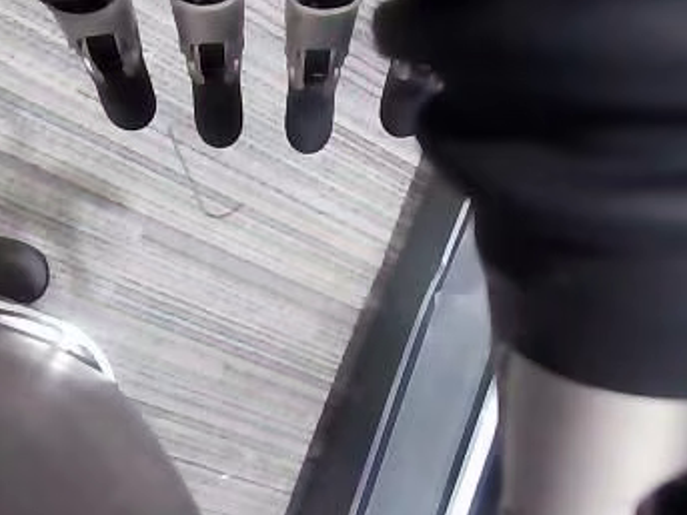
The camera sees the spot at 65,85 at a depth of 54 cm.
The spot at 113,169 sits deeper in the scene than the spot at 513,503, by 47 cm.
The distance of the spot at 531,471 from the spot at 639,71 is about 6 cm.
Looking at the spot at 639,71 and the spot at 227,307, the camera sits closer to the spot at 639,71.
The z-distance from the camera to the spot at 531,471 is 9 cm.
